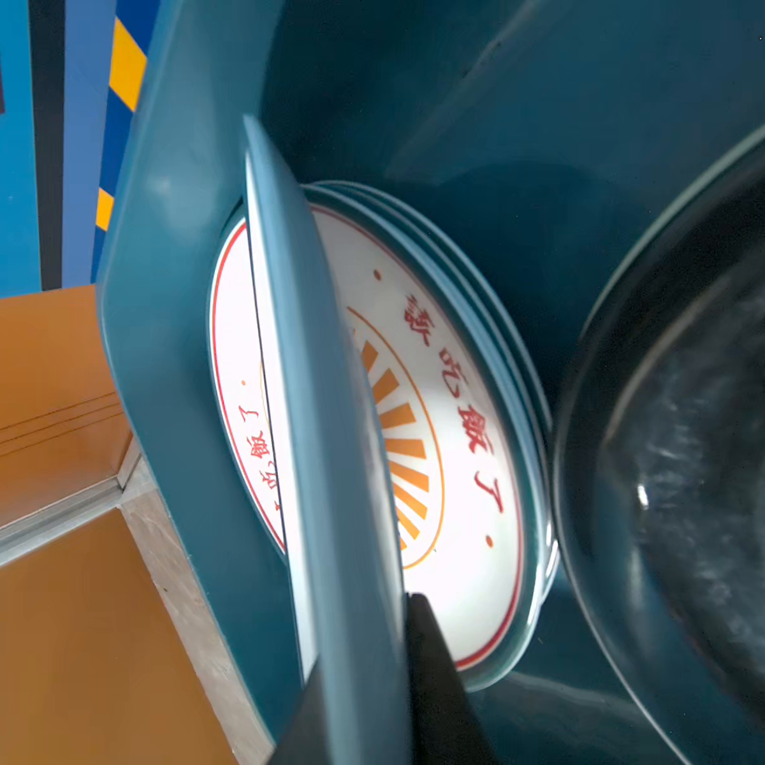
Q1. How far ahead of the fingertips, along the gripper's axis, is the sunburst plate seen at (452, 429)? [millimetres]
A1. 46 mm

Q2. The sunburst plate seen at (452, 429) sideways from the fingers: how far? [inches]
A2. 0.9 in right

